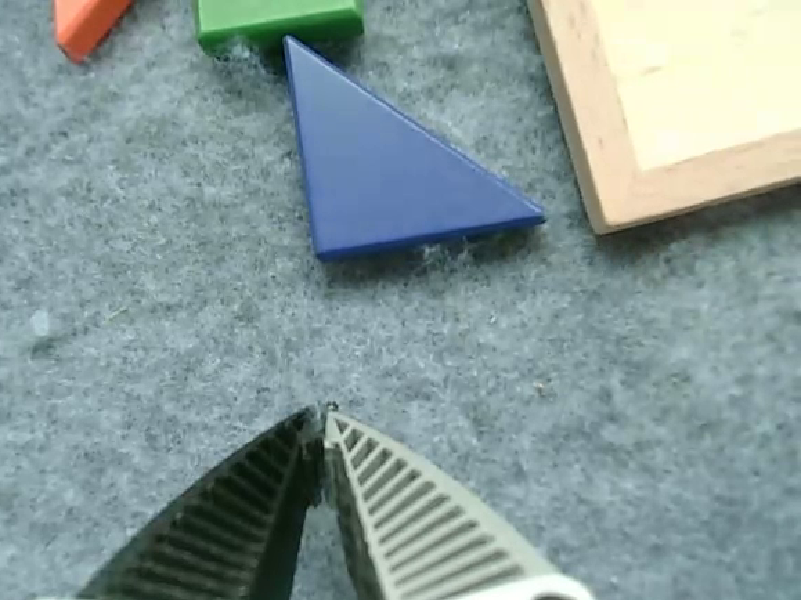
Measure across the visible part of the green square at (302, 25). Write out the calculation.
Real span ≈ 3.5 cm
Edge pixels: (197, 25), (363, 25)
Span in the image = 363 - 197 = 166 px
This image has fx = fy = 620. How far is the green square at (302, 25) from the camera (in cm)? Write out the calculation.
Distance from the camera = focal length · real span / span in the image = 620 · 3.5 / 166 = 13.1 cm
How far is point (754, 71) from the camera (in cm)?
12.7
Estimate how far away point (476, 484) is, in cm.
13.1
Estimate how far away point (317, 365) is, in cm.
13.6
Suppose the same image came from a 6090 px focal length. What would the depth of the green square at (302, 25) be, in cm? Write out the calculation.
Distance from the camera = focal length · real span / span in the image = 6090 · 3.5 / 166 = 128.4 cm
